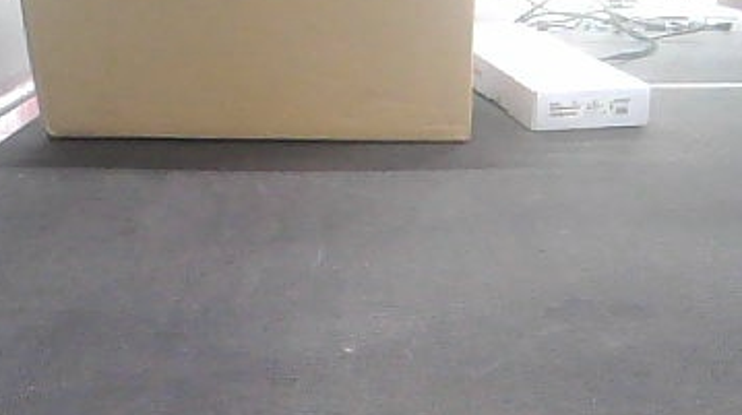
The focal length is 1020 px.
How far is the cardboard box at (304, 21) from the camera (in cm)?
103.4
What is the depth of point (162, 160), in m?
1.029
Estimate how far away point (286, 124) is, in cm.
109.7
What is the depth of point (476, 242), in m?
0.796
